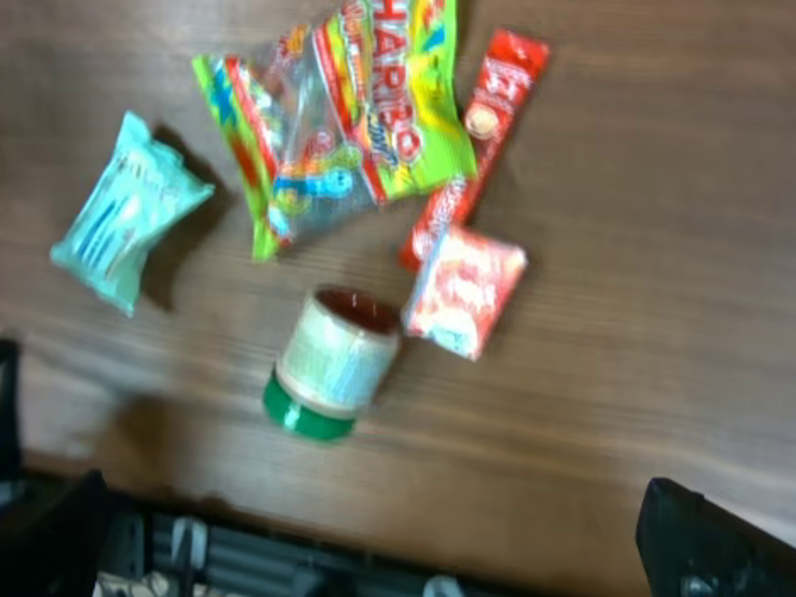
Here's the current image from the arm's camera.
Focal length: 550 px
If the teal plastic wipes packet near [146, 194] had to go to where the red packet near [474, 267] is, what would the move be in the camera's left/right, up/down and forward/back directions? (Unit: metres) Positive means right and down and forward. Answer: (0.214, 0.052, -0.036)
Given a 0.03 meters finger opening, is the red packet near [474, 267] narrow enough? Answer: Nope.
